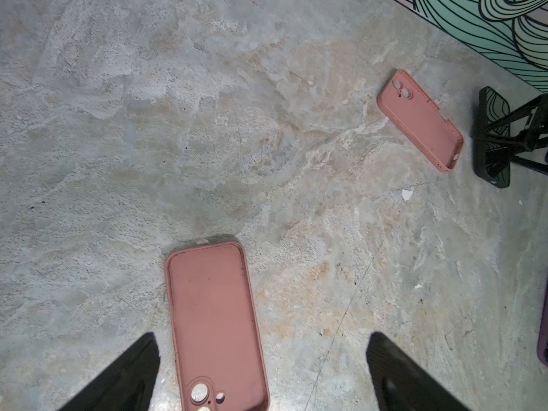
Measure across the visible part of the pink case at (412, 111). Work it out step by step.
Actual size ≈ 15.3 cm
Edges: (387, 84), (457, 158)
Apparent size = √((457 - 387)² + (158 - 84)²) = 102 px
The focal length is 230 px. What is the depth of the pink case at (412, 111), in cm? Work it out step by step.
Depth = focal length · actual size / apparent size = 230 · 15.3 / 102 = 34.5 cm
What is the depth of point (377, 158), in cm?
31.0
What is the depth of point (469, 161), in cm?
36.6
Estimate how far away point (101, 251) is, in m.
0.199
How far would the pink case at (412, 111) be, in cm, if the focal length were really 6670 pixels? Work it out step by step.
Depth = focal length · actual size / apparent size = 6670 · 15.3 / 102 = 1000.5 cm
